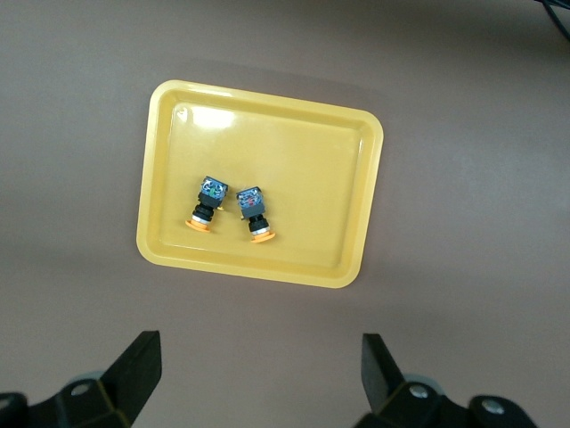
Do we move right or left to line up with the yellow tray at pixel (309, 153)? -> Right!
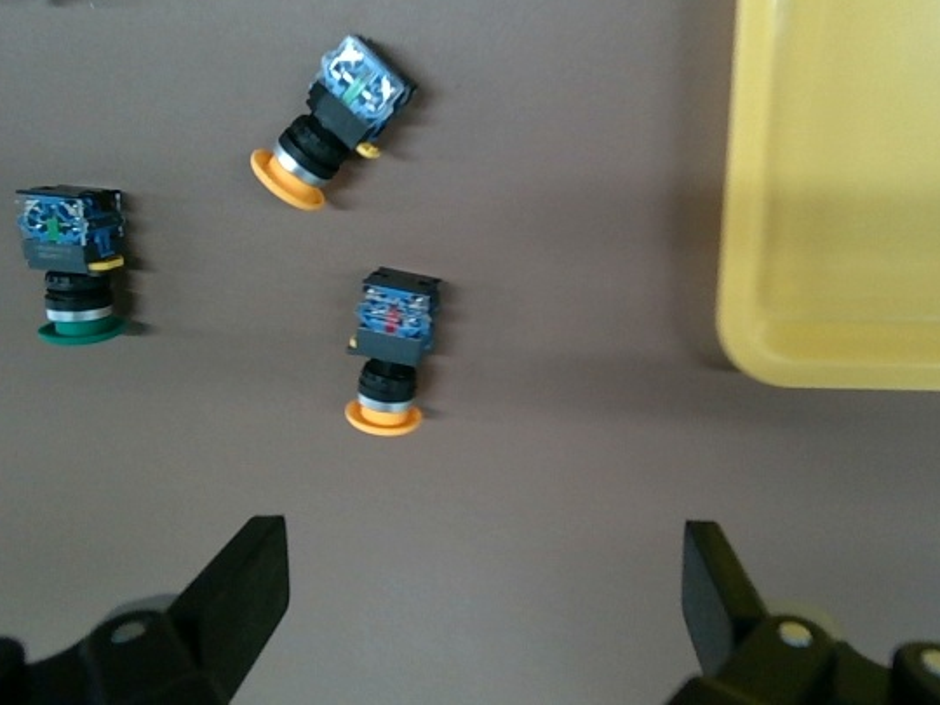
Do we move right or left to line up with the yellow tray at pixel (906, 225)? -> Right!
